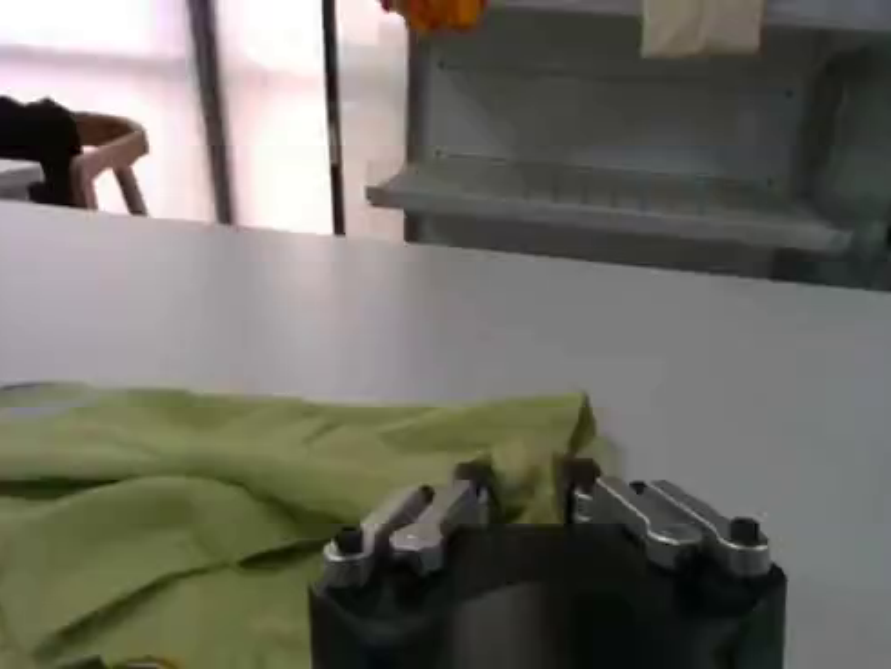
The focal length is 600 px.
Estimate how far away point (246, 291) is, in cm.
48.1
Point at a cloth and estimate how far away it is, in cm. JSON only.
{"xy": [713, 35], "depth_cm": 97.9}
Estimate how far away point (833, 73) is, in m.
1.27
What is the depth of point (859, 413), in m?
0.37
